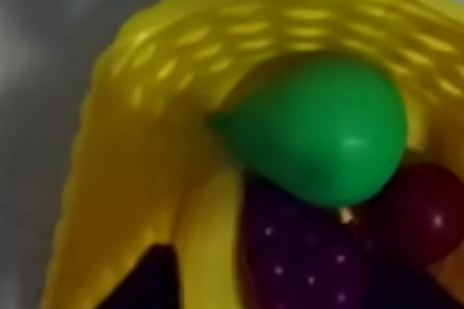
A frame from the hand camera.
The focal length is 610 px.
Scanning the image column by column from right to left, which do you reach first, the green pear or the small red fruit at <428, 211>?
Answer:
the small red fruit
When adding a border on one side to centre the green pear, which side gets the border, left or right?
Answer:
right
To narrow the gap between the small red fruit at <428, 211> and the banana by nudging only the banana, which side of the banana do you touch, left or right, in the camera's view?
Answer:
left
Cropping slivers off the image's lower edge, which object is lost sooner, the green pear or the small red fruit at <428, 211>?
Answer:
the small red fruit
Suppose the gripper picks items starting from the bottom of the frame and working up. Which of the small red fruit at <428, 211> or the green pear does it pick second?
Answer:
the green pear
